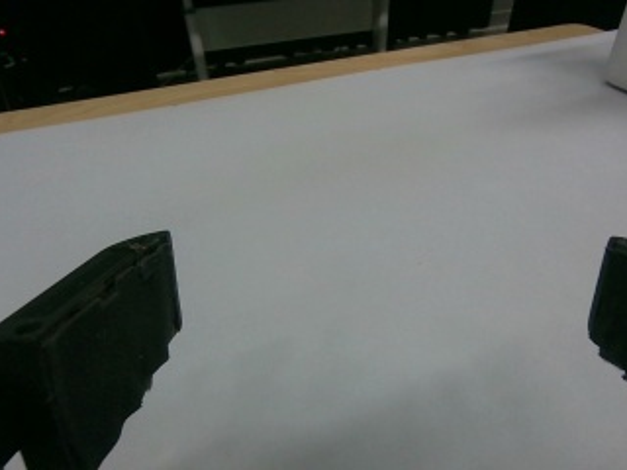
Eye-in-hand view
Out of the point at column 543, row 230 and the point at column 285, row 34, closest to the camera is the point at column 543, row 230.
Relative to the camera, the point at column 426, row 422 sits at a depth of 6.2 inches.
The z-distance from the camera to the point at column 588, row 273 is 8.2 inches.
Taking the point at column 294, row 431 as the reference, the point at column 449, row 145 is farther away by 6.0 inches.
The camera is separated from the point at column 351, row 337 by 7.4 inches.
